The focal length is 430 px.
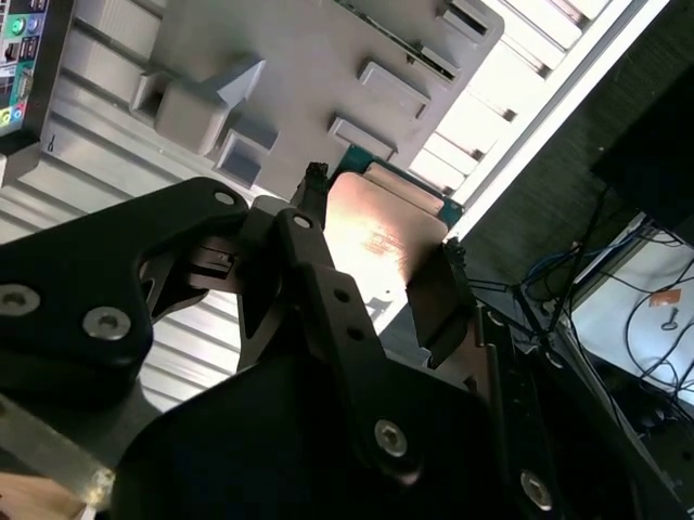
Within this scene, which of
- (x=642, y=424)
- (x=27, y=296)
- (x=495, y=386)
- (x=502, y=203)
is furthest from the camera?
(x=642, y=424)

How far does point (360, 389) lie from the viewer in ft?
0.22

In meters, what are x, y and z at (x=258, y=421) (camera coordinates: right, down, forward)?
(-0.013, 0.024, 0.063)

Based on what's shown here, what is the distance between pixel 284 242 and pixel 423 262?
67 millimetres

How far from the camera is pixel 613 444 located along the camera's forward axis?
89mm

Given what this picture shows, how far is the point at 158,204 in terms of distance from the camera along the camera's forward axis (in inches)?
3.62

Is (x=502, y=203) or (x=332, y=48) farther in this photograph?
(x=502, y=203)

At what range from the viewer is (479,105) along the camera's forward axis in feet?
1.14

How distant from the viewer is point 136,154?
14.63 inches

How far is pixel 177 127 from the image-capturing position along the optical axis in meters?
0.21

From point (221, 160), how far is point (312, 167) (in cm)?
20.6

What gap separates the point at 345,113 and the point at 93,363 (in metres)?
0.32

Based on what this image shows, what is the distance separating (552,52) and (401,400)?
34.5 cm

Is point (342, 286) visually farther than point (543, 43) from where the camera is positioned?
No

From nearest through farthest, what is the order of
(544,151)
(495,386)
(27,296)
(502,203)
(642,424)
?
(27,296) → (495,386) → (544,151) → (502,203) → (642,424)

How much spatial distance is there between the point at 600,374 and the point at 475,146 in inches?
60.07

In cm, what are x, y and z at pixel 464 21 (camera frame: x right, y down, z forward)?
(8.1, -16.1, 28.9)

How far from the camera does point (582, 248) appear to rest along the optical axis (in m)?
1.21

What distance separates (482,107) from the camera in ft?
1.14

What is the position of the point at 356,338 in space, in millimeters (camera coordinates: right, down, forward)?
(2, 15, 80)

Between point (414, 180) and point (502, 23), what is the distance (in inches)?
9.47

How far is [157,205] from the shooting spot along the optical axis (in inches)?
3.61

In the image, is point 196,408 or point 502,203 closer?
point 196,408
